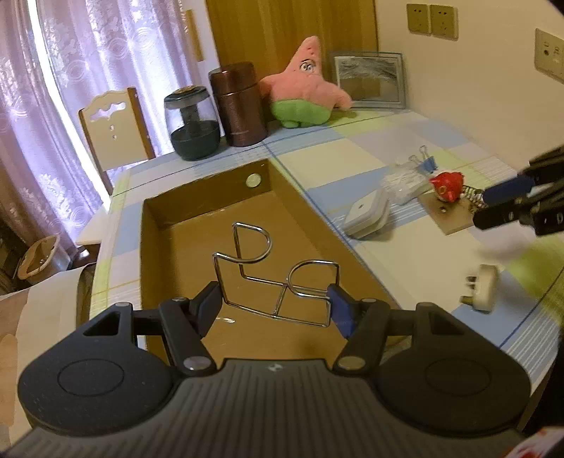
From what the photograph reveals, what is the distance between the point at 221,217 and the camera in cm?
41.6

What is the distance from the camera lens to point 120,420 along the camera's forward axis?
0.035m

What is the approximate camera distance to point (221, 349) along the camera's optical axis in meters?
0.253

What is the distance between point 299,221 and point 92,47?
4.771 feet

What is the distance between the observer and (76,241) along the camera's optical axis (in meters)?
0.996

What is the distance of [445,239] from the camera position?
1.024ft

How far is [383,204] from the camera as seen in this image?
310mm

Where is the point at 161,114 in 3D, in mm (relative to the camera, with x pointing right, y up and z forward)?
(-645, 626, 1314)

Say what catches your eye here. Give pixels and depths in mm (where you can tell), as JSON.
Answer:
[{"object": "white chair", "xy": [113, 130], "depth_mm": 1039}, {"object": "brown canister", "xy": [240, 106], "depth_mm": 551}, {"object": "blue binder clip", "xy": [427, 164], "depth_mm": 398}, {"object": "white plug", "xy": [481, 289], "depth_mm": 212}, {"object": "bent silver wire puzzle", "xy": [281, 298]}, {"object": "open brown cardboard box", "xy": [155, 226]}]

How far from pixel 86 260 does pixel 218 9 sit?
1.761 meters

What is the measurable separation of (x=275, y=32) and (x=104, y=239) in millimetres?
626

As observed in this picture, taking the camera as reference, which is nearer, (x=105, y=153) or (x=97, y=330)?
(x=97, y=330)

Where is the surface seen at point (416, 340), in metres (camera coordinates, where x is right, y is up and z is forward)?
(0.042, -0.035, 0.064)

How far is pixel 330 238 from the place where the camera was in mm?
291

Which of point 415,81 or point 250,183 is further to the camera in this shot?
point 415,81

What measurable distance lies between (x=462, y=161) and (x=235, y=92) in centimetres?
51.5

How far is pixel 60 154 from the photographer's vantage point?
1137 millimetres

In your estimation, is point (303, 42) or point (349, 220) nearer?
point (349, 220)
